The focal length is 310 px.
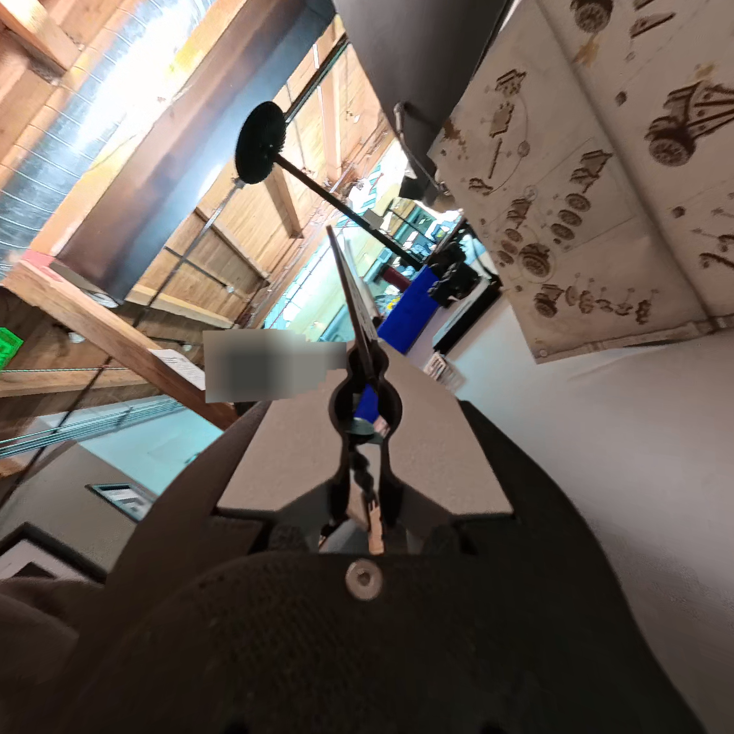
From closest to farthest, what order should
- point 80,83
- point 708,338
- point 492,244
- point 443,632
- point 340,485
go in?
point 443,632 → point 340,485 → point 708,338 → point 492,244 → point 80,83

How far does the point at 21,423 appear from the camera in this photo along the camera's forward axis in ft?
11.335

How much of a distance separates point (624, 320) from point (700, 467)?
0.081 metres

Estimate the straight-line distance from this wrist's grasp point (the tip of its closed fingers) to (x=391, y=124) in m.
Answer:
0.293

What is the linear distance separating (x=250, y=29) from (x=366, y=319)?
3.213 meters

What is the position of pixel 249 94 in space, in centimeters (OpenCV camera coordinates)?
(-85.4, -197.2, 223.0)

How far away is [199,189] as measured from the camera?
2.226 m

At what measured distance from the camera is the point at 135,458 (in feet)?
13.303

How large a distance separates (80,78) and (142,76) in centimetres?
28.1

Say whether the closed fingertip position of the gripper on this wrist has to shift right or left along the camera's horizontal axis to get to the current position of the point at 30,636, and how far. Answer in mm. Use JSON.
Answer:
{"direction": "left", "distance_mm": 311}

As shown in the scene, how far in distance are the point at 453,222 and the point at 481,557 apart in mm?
5200

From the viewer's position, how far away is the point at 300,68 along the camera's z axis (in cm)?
361.9

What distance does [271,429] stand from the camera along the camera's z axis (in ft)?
0.274

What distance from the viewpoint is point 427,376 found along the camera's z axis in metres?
0.105

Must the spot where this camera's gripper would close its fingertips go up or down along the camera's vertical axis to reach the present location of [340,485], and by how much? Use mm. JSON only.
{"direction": "down", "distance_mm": 42}

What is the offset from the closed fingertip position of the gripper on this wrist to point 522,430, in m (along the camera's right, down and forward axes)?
(0.104, 0.057, 0.053)

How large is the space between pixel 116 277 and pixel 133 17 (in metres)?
1.406

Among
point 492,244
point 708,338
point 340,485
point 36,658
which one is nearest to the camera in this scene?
point 340,485

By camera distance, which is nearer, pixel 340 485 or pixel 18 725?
pixel 340 485

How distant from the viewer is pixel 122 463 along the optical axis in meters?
3.837

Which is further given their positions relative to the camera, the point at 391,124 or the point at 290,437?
the point at 391,124

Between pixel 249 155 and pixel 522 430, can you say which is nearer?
pixel 522 430

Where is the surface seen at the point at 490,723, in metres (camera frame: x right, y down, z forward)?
(0.015, 0.043, 0.037)

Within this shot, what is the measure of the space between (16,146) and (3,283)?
834mm

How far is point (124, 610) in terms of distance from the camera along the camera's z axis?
1.95 inches

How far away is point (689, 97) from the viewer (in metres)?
0.105

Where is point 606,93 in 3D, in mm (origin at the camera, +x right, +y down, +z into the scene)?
(96, -110, 124)
